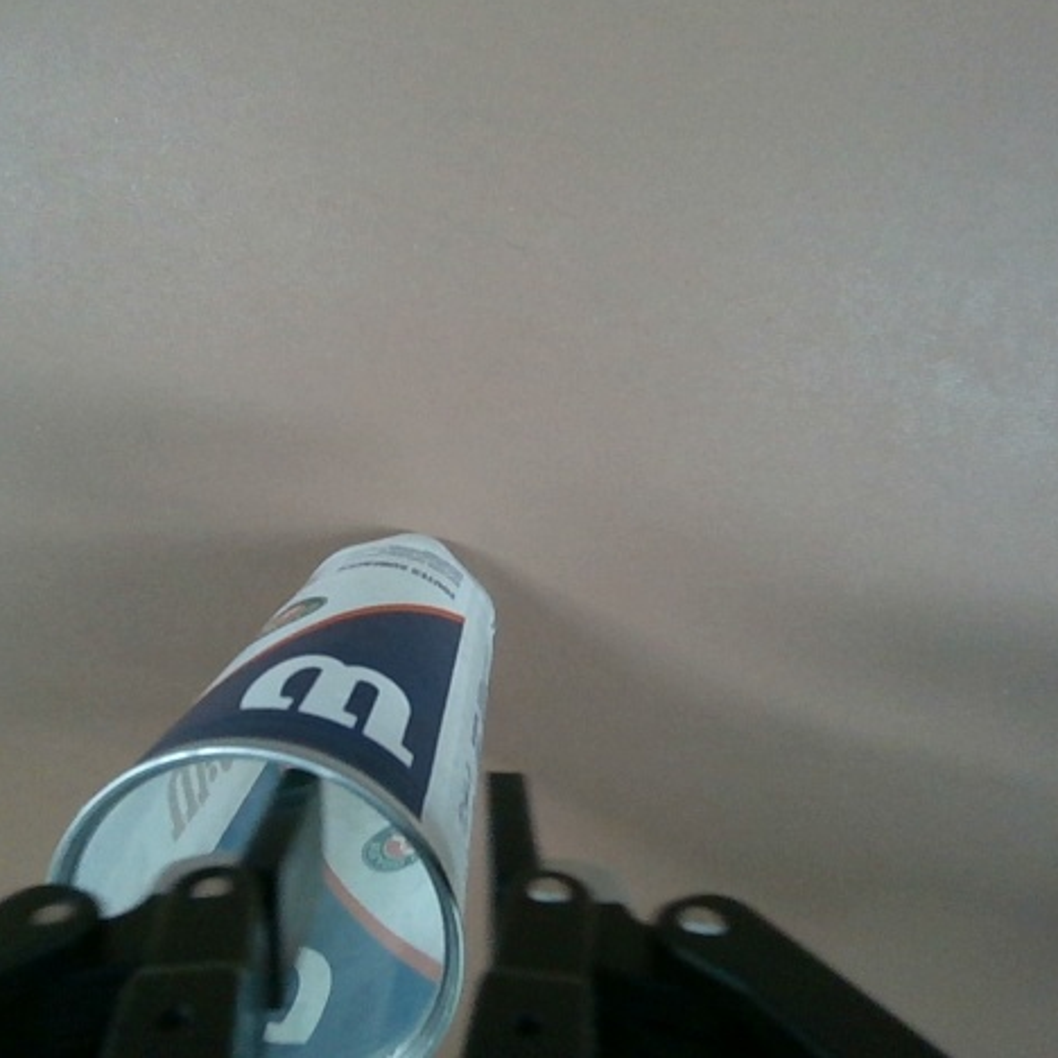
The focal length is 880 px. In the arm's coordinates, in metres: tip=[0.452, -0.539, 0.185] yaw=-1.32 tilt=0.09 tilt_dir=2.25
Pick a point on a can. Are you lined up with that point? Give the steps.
Can: pixel (362, 686)
Going straight down, the gripper lands at: (471, 620)
Error right in the picture ≈ -0.008 m
Error up in the picture ≈ 0.030 m, ignoring height (the point only appears below the landing spot because of the viewpoint)
Picture right, in the arm's axes = (cos(yaw), sin(yaw)) = (cos(-1.32), sin(-1.32)) = (0.248, -0.969)
Picture up, in the arm's axes = (-sin(yaw), cos(yaw)) = (0.969, 0.248)
Move = error right × picture right + error up × picture up = -0.008 × (0.248, -0.969) + 0.030 × (0.969, 0.248) = (0.027, 0.015) m
New position = tip + move = (0.452, -0.539) + (0.027, 0.015) = (0.479, -0.524) m
Distance to move = √(0.027² + 0.015²) = 0.031 m
Lined up (within 0.02 m)? 0.031 ≥ 0.02, so no
